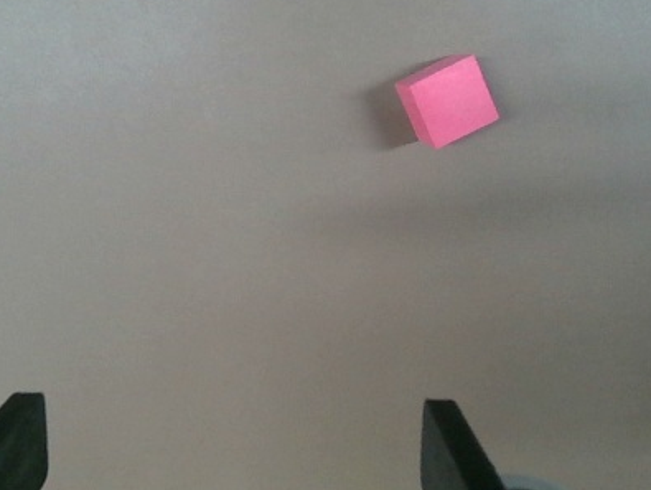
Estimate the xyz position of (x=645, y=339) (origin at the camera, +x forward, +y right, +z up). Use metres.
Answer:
(0.681, 0.323, -0.094)

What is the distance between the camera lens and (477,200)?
623 mm

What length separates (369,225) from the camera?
62.0 centimetres

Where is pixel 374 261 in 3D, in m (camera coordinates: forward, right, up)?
(0.631, 0.047, -0.015)

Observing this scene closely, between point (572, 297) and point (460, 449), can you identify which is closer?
point (460, 449)

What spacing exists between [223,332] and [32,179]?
0.24m

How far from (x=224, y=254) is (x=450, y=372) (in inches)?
10.20

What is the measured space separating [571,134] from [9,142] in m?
0.53

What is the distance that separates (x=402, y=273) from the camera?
2.089 feet

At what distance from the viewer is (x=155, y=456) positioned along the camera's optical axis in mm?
671

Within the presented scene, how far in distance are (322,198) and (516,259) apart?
0.660 feet

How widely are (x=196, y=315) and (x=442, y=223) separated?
256 mm

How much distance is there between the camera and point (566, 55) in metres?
0.59

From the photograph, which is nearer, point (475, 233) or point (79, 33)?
point (79, 33)

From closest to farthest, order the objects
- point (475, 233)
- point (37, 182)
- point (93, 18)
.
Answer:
1. point (93, 18)
2. point (37, 182)
3. point (475, 233)

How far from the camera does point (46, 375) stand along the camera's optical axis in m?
0.64

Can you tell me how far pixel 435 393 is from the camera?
2.222 feet

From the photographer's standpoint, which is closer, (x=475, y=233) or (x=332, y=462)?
(x=475, y=233)

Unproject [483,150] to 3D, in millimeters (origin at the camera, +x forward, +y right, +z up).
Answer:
(609, 148, 89)

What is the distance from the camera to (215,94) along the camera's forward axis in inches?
22.50

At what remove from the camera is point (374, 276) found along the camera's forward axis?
2.085 ft

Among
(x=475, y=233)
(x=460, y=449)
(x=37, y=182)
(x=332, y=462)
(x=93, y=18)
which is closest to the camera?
(x=460, y=449)

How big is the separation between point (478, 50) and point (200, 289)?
1.134ft
